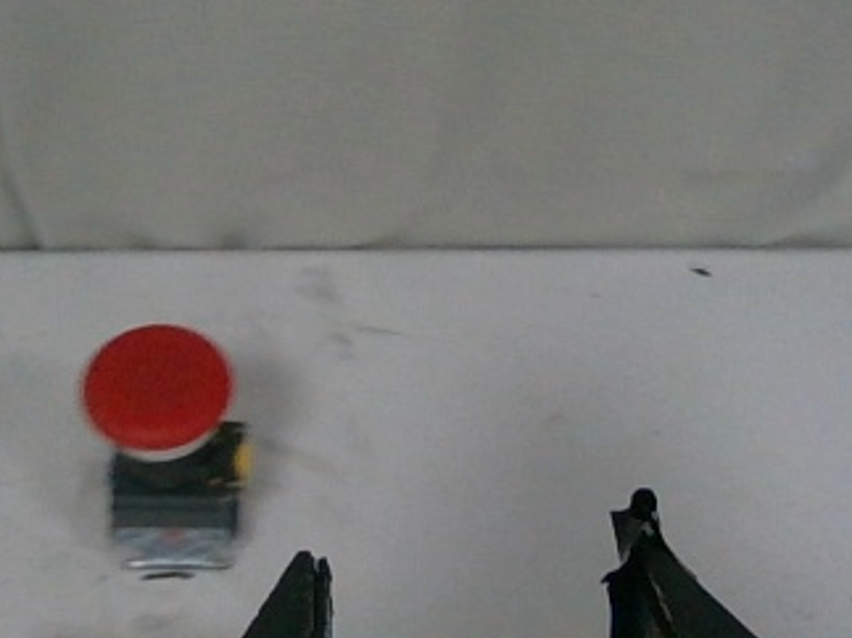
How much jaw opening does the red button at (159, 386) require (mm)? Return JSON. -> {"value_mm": 36}
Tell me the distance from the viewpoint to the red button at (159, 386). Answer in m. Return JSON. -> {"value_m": 0.261}
